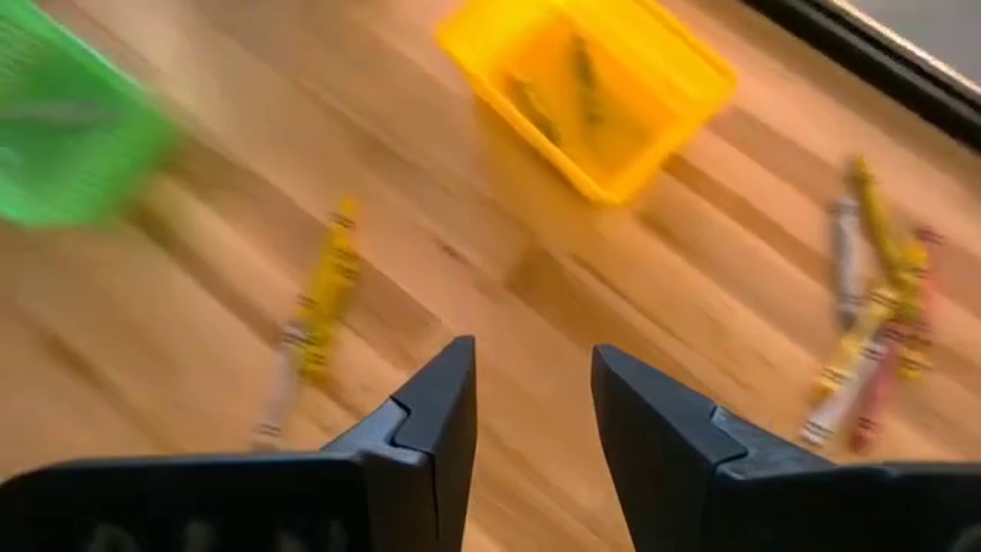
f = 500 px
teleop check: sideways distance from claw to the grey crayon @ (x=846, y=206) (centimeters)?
22.6 right

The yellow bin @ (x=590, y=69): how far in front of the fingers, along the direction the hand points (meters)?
0.289

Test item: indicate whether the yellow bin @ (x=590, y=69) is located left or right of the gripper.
right

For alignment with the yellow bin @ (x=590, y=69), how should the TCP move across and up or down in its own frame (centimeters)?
5.5 right, then 6.9 up

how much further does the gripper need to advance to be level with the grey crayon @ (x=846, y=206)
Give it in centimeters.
23.7

